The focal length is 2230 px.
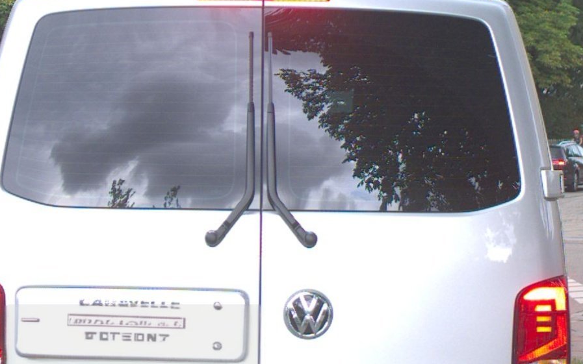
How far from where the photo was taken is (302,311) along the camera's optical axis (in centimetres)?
605

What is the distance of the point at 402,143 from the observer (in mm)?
6110

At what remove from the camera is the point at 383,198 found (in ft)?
19.9

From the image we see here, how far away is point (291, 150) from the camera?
6193 millimetres

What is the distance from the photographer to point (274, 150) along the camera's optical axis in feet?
20.2

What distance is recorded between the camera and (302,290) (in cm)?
610

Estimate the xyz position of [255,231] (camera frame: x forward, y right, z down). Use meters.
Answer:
(5.98, -0.10, 0.13)

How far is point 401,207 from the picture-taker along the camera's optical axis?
609 cm

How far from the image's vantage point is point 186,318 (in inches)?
238

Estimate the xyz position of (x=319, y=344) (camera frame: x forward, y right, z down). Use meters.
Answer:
(6.04, 0.08, 0.44)

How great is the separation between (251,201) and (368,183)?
35cm

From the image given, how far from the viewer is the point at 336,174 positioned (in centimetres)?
610

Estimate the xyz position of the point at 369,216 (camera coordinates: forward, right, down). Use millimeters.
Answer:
(6107, 214, 94)
